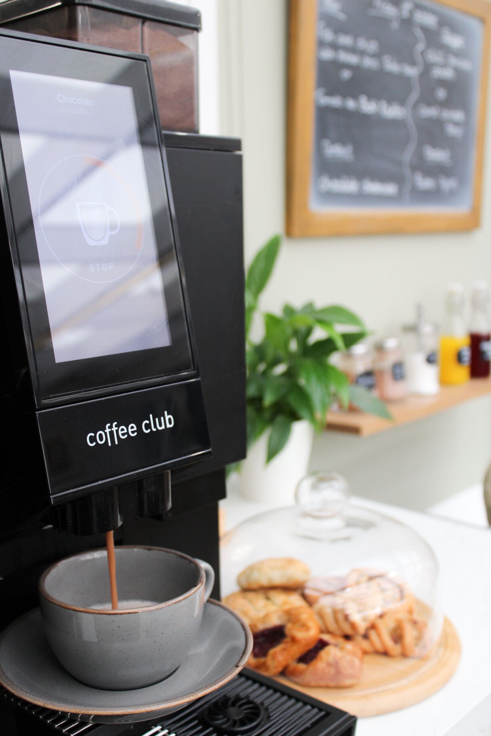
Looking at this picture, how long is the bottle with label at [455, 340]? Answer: 22cm
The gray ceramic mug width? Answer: 11cm
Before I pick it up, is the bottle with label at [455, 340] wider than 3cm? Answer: yes
